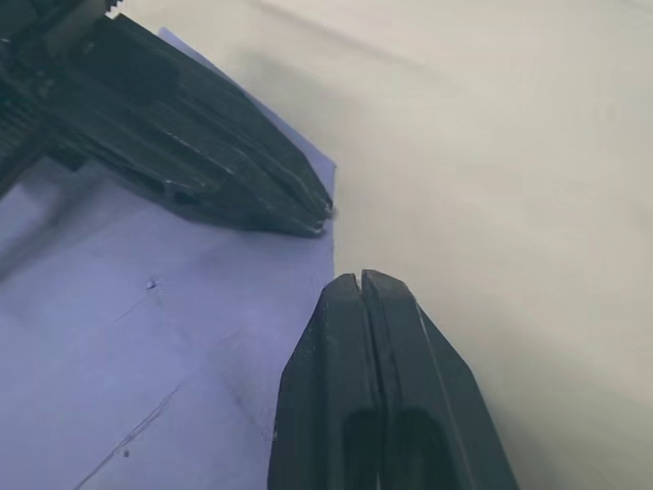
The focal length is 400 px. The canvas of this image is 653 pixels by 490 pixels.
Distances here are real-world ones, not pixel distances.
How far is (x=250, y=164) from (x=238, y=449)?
0.06 metres

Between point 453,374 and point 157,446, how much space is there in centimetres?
6.5

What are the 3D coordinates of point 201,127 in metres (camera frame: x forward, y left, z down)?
(0.094, 0.030, -0.027)

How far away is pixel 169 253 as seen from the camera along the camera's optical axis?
0.348 ft

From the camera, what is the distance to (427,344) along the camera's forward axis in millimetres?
67

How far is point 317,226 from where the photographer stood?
4.03 inches

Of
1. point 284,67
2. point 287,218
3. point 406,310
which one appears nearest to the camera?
point 406,310

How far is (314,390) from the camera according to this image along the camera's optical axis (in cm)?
6.1

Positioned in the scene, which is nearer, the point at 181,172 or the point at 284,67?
the point at 181,172

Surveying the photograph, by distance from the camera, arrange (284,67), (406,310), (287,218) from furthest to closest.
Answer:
(284,67), (287,218), (406,310)

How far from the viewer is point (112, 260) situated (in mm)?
106

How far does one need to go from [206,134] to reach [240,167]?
0.01m

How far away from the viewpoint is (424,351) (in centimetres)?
6.5

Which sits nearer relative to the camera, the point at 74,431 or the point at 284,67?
the point at 74,431

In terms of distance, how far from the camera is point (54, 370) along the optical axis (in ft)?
0.31

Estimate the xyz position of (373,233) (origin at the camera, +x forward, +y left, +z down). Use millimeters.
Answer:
(112, -13, -3)

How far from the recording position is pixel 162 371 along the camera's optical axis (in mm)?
92

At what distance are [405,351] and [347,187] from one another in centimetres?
6.5

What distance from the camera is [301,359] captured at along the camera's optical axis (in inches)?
2.68

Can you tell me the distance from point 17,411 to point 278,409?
0.07 metres

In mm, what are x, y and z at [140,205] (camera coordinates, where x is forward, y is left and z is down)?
(113, 53, -11)

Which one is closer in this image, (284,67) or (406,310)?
(406,310)
